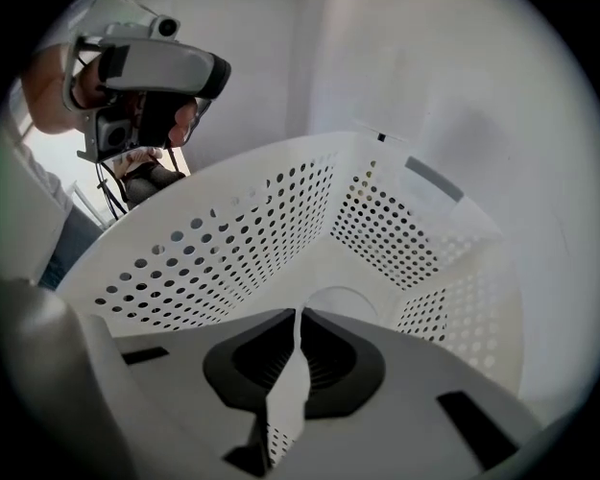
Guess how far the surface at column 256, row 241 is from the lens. 0.157 m
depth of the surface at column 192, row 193 0.077 m
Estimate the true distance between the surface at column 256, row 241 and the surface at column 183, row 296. 0.094 m
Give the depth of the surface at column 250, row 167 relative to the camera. 0.098 m
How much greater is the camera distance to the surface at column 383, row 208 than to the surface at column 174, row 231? 0.114 m
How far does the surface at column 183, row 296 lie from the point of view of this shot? 0.114 m
